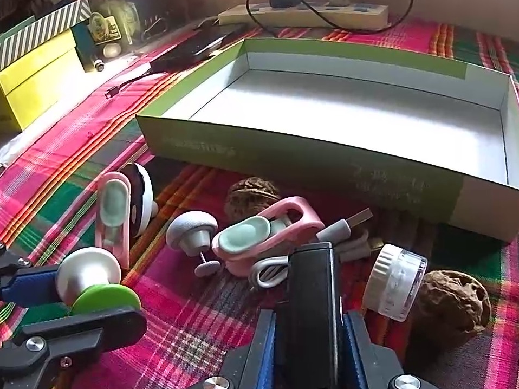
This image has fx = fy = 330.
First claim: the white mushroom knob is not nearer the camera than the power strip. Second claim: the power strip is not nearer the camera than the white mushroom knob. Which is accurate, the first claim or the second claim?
the second claim

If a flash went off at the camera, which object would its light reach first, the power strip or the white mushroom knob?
the white mushroom knob

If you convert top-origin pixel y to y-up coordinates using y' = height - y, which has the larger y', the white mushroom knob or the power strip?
the power strip

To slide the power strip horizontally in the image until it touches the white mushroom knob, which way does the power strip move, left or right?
left

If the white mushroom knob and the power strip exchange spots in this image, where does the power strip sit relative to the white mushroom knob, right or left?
left

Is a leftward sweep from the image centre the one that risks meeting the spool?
yes

